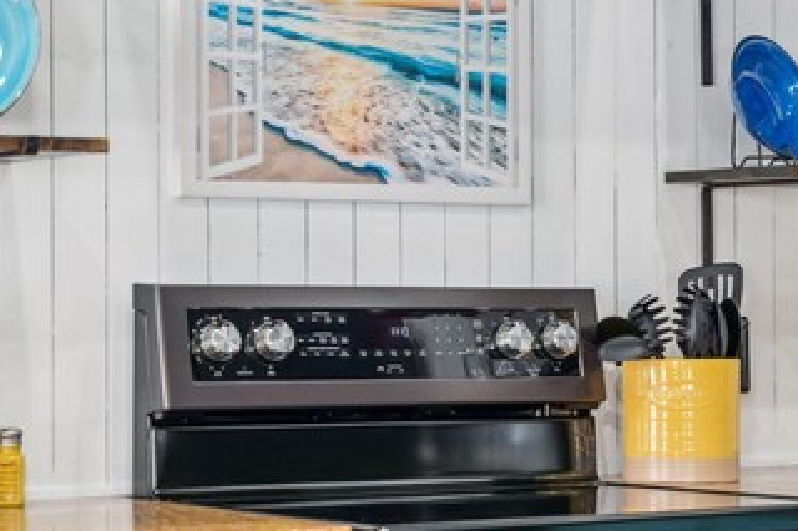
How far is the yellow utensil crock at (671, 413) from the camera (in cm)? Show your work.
Edges: (679, 357), (679, 484)
Actual span ≈ 20.4 cm
Apparent span = 484 - 357 = 127 px
Focal length ≈ 2190 px
Depth = focal length × actual span / apparent span = 2190 × 20.4 / 127 = 351.8 cm
